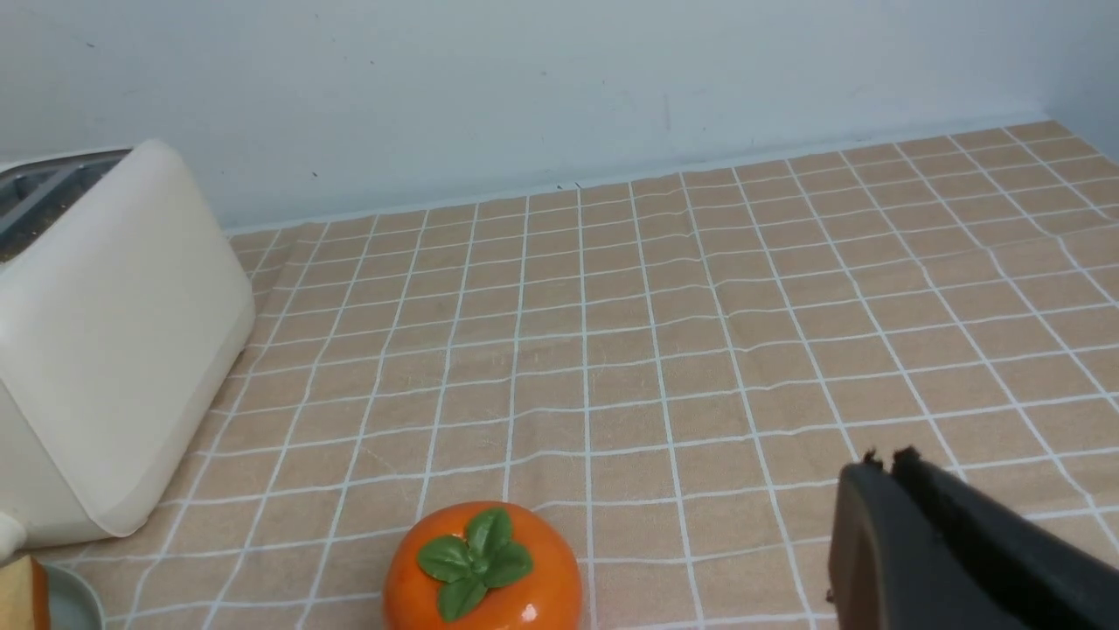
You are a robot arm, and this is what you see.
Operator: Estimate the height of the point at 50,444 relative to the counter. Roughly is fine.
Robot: About 10 centimetres.
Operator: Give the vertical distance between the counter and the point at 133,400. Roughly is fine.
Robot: About 8 centimetres.
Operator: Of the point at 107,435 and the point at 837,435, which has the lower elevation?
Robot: The point at 837,435.
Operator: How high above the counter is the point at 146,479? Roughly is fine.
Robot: About 4 centimetres.
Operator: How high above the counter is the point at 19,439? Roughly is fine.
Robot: About 10 centimetres.
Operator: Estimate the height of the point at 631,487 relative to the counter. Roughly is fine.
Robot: About 0 centimetres.
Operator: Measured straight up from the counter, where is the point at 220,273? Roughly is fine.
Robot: About 8 centimetres.
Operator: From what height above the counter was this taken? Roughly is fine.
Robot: About 32 centimetres.
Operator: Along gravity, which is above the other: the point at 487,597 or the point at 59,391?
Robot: The point at 59,391.
